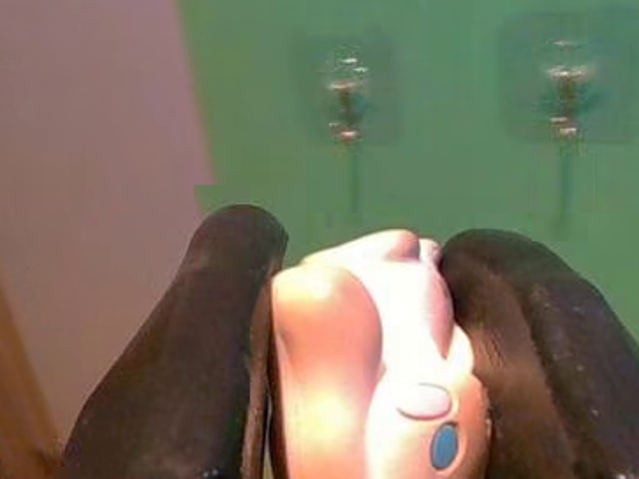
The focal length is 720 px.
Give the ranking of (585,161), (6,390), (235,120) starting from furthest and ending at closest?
(6,390)
(235,120)
(585,161)

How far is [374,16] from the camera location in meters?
0.296

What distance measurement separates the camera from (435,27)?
285mm

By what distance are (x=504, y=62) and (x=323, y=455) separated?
23.5cm

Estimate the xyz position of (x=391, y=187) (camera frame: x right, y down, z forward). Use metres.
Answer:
(0.033, -0.024, 0.329)

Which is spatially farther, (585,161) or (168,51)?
(168,51)

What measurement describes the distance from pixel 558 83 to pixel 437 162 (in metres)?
0.063

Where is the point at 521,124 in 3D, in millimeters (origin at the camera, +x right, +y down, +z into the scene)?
(82, -47, 286)

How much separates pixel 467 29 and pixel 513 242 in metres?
0.213

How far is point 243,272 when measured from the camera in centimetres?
7.7

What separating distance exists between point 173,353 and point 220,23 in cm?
29.9

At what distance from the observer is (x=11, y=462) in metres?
1.043

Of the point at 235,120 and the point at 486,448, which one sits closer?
the point at 486,448

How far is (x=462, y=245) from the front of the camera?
0.092 m

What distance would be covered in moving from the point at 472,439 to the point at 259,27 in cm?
28.3

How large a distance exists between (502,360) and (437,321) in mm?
10

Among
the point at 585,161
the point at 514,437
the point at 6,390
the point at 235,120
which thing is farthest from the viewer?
the point at 6,390

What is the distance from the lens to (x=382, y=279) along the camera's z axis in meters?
0.085

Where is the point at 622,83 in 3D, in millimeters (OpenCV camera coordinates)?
(112, -58, 260)

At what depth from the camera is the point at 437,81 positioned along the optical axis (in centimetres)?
29.5

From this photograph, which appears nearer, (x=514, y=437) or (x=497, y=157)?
(x=514, y=437)

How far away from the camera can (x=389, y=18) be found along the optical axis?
0.293 metres

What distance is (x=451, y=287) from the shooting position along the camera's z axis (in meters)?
0.090
